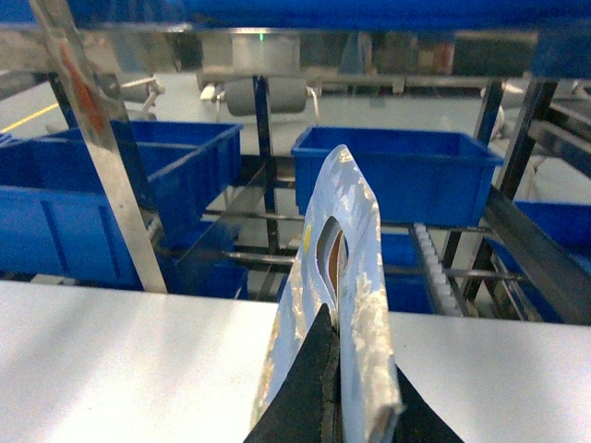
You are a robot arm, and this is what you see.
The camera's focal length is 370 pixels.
Which is further into the scene, the spot at x=214, y=347 or the spot at x=410, y=214?
the spot at x=410, y=214
How far away does the spot at x=69, y=54 sit from the point where this was shot? No need to be exact.
349 mm
How far away from the viewer does the spot at x=199, y=367 sit? No need to be exact.
451 mm
Which is nearer to the camera, would you say: the spot at x=329, y=137 or the spot at x=552, y=288?
the spot at x=552, y=288
the depth at the spot at x=1, y=395? No need to be exact.
431 mm
distance from the spot at x=329, y=137 to the spot at x=410, y=214? No need to be exact.
361 mm
